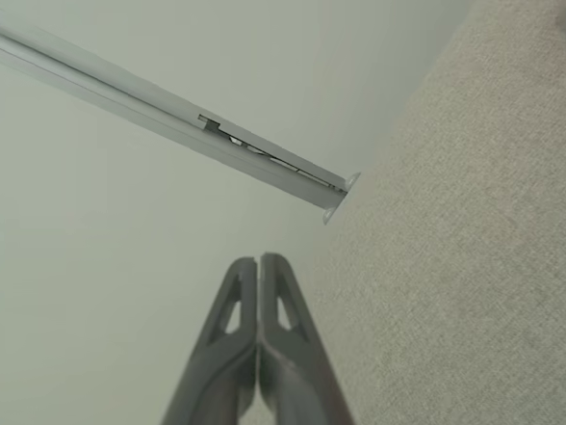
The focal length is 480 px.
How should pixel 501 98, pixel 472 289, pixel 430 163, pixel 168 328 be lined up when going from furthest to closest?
pixel 168 328 → pixel 430 163 → pixel 501 98 → pixel 472 289

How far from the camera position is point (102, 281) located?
852 mm

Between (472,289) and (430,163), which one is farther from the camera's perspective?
(430,163)

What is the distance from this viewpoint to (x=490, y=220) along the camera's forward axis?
25.3cm

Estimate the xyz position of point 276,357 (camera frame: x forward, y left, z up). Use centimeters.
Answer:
(7.6, 0.1, -2.3)

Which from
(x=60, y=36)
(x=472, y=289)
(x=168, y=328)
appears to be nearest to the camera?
(x=472, y=289)

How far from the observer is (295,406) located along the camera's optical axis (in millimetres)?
68

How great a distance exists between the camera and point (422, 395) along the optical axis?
0.241 metres

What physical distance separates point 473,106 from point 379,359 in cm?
17.4

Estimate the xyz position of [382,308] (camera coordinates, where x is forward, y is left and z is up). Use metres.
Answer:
(0.305, -0.062, -0.061)

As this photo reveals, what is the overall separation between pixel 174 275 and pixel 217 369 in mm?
814

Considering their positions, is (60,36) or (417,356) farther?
(60,36)

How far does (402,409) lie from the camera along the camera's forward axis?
0.819ft

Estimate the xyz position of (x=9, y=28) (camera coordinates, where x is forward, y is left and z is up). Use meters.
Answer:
(0.645, 0.386, 0.260)

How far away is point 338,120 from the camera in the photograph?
29.68 inches

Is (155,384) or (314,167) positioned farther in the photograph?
(155,384)

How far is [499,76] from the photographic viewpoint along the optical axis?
0.309m

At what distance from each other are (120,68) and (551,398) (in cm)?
66.9

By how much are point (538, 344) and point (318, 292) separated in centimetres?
22.5

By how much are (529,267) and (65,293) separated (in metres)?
0.828

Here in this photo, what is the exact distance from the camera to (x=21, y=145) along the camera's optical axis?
724 mm

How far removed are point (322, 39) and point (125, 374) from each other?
748 mm

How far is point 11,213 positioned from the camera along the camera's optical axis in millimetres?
773
